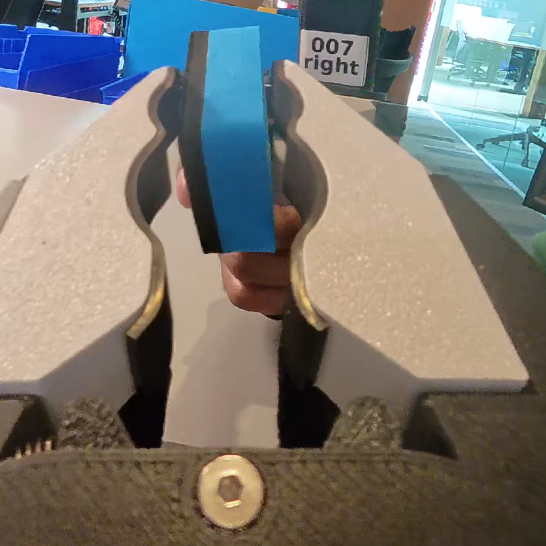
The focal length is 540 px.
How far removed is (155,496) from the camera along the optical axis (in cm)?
5.7

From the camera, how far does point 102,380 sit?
0.239 ft

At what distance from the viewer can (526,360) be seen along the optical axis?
7.3cm

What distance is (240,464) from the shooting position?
6.0 centimetres

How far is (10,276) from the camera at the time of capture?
7.6cm

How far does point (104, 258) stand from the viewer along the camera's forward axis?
7.9 centimetres

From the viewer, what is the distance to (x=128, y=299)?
0.075m

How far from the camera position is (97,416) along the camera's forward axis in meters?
0.065
